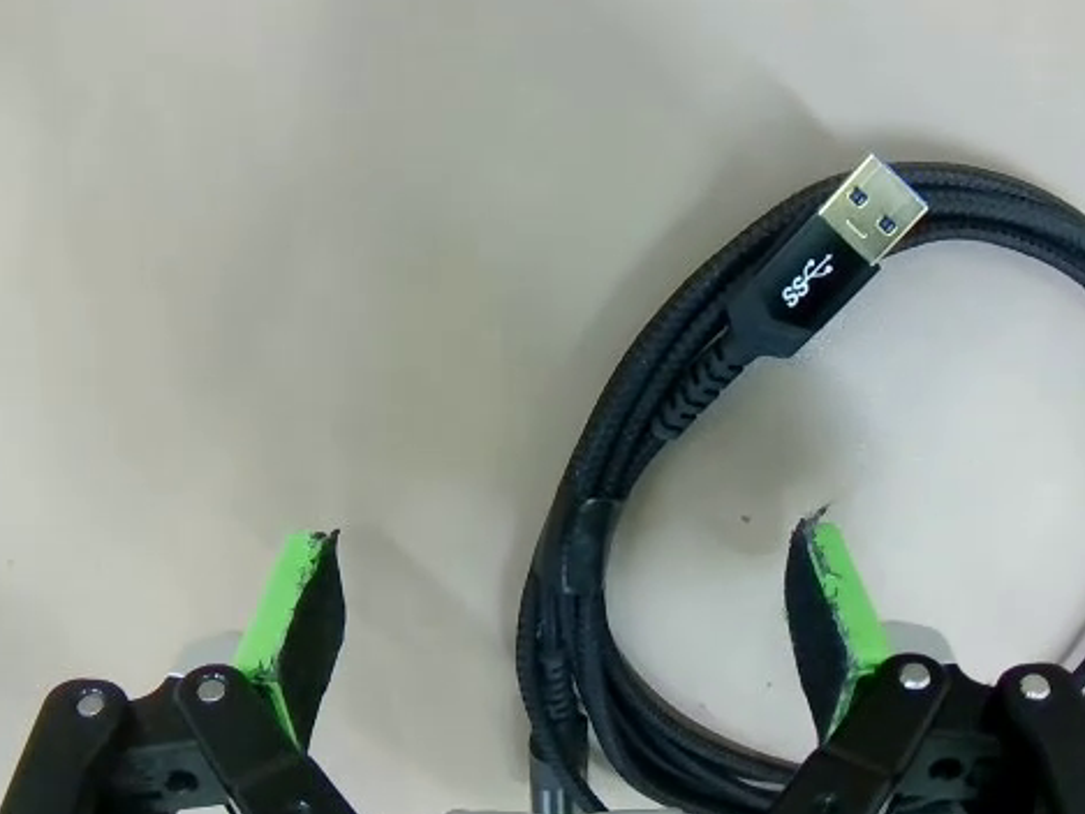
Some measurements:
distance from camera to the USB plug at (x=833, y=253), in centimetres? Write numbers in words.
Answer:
Twelve centimetres
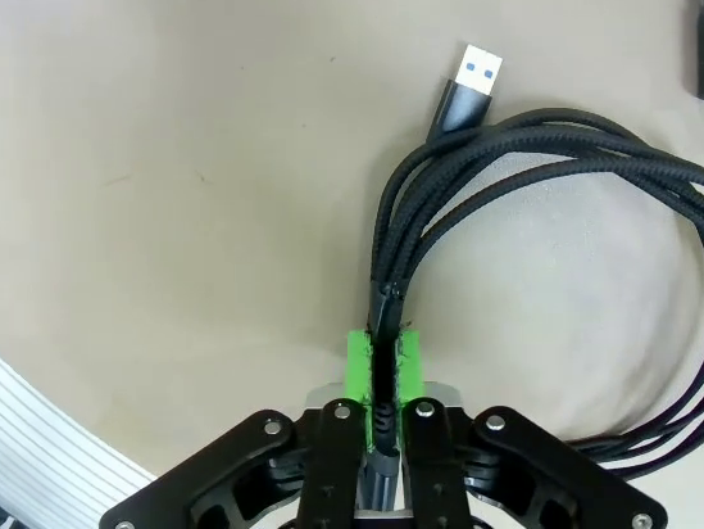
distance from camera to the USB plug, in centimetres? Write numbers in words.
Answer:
Fourteen centimetres
